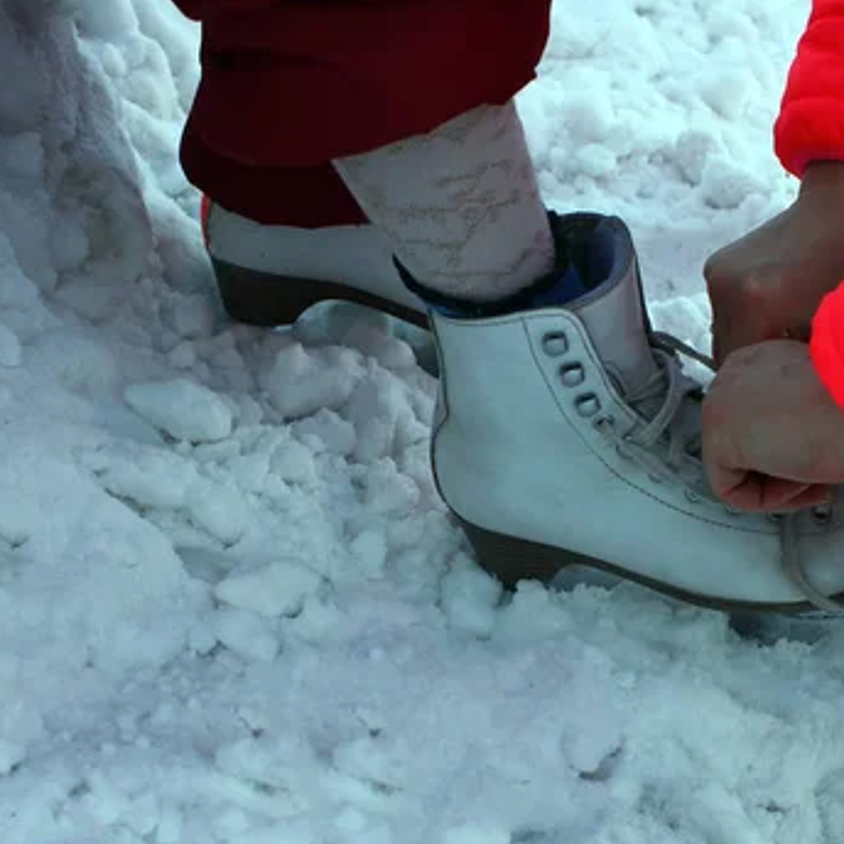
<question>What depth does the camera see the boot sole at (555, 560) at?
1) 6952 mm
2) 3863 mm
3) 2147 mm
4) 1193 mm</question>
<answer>4) 1193 mm</answer>
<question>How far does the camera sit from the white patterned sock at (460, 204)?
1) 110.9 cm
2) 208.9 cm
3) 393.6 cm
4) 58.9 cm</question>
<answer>1) 110.9 cm</answer>
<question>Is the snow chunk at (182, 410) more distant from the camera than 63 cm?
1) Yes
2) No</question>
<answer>1) Yes</answer>
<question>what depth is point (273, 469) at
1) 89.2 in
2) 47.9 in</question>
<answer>2) 47.9 in</answer>
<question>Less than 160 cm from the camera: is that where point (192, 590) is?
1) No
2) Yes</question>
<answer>2) Yes</answer>
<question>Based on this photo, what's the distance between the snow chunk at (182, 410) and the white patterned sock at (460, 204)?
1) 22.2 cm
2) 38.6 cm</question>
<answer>1) 22.2 cm</answer>
